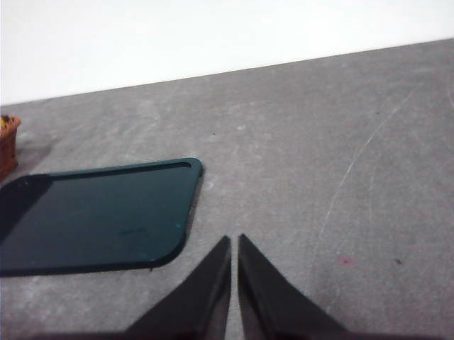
**Question:** Relative to my gripper, is the flat dark-green tray at pixel (100, 215) on the left or the right?
**Answer:** left

**Question:** Along the gripper's axis, how far is the flat dark-green tray at pixel (100, 215) ahead of the jaws?
**Answer:** 19.7 cm

